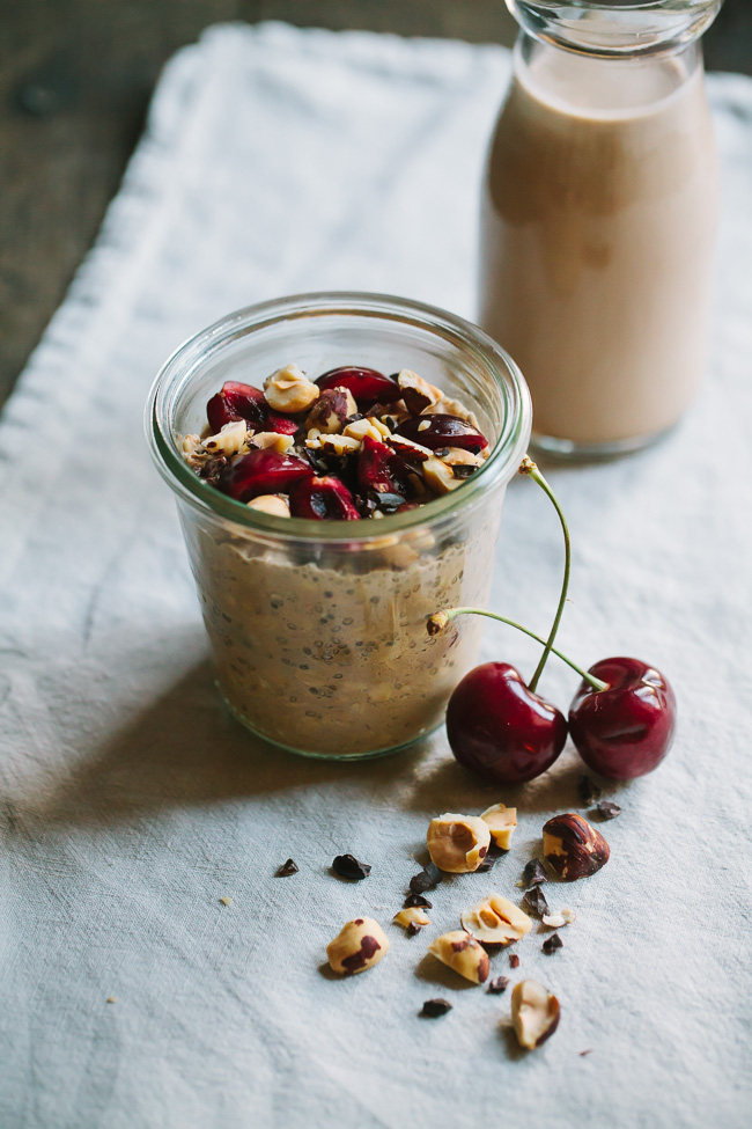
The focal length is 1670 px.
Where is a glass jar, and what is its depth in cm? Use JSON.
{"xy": [341, 576], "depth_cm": 33.7}
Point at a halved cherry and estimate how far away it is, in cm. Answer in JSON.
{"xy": [263, 474], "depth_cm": 34.5}
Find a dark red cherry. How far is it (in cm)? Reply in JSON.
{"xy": [624, 719], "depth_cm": 36.1}
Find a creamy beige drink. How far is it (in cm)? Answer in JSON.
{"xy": [602, 240], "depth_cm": 40.9}
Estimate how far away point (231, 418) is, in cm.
37.0
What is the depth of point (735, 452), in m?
0.455
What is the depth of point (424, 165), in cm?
55.1
